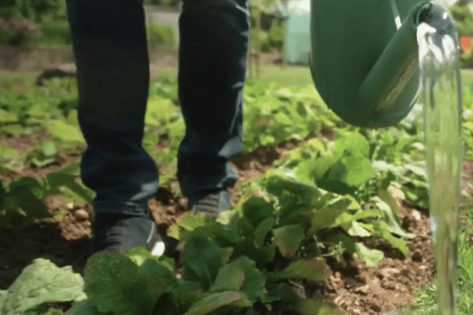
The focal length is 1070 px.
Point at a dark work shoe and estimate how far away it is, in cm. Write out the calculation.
Location: (125, 233)
Edge pixels: (93, 230), (162, 239)
Size in pixels = √((162 − 93)² + (239 − 230)²) = 70 px
Actual size ≈ 12.9 cm
Distance = focal length × actual size ÷ size in pixels = 1070 × 12.9 ÷ 70 = 197.2 cm
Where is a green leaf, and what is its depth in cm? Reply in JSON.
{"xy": [204, 309], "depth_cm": 157.8}
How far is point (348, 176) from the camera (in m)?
2.070
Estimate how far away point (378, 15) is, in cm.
179.6
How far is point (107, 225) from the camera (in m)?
1.979
